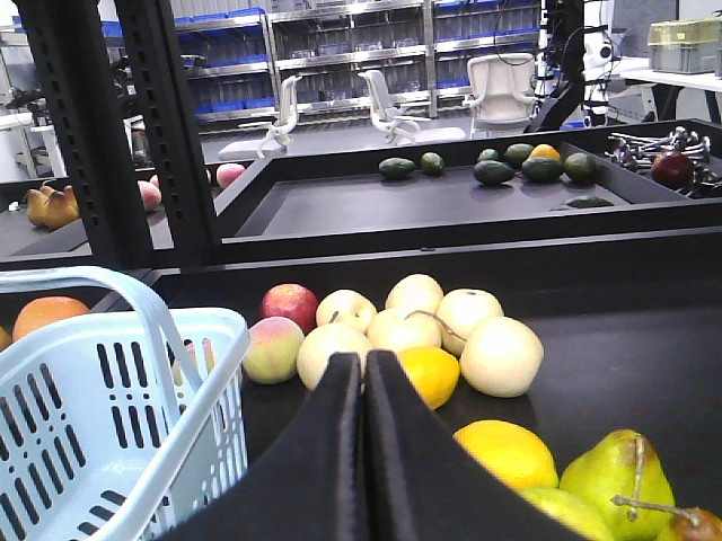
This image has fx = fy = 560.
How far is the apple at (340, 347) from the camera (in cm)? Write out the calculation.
Physical size ≈ 7.9 cm
Edges: (297, 364), (367, 338)
Size in the image = √((367 - 297)² + (364 - 338)²) = 75 px
Distance from the camera = focal length × physical size / size in the image = 560 × 7.9 / 75 = 59.0 cm
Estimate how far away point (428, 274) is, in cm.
80.1
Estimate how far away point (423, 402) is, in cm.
9.3
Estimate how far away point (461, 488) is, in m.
0.070
